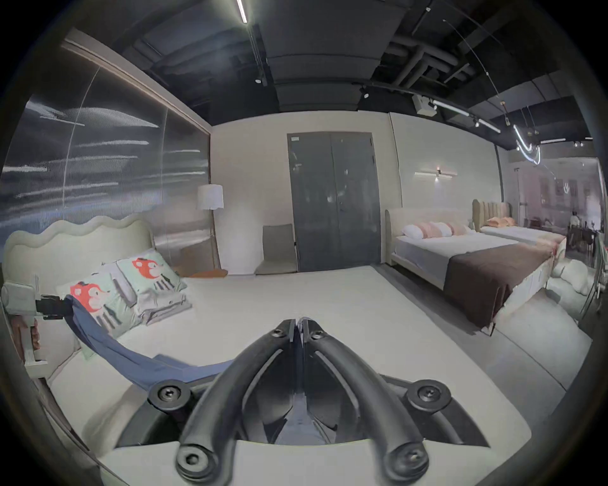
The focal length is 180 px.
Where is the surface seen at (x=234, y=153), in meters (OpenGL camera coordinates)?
(-1.163, 1.511, -2.634)

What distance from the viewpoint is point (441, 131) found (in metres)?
2.47

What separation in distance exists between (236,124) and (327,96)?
1.60m

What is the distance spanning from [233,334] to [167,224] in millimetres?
1725

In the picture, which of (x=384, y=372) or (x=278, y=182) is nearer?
(x=384, y=372)

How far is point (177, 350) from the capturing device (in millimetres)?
499

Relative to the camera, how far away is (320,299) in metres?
0.92

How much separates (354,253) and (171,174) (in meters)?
2.93

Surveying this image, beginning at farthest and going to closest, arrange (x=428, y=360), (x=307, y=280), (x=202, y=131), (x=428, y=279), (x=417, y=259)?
(x=202, y=131) → (x=417, y=259) → (x=428, y=279) → (x=307, y=280) → (x=428, y=360)

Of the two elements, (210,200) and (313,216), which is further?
(313,216)

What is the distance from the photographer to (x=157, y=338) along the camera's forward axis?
0.55 meters

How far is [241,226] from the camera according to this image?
2.83 meters

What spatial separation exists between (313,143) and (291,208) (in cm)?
114.0

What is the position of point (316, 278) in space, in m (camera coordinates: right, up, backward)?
(0.087, -0.236, -1.225)

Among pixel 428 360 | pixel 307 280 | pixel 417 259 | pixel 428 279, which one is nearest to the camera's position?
pixel 428 360

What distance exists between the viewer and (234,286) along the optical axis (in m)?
1.16

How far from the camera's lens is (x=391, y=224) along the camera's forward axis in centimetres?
262.2

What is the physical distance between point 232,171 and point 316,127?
156.5cm

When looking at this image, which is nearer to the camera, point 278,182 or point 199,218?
point 199,218

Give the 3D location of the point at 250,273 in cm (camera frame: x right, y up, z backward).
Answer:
(-91.5, -49.8, -296.2)

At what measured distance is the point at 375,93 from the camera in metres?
2.43

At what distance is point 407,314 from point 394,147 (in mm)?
2998

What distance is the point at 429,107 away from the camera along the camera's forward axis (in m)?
2.25
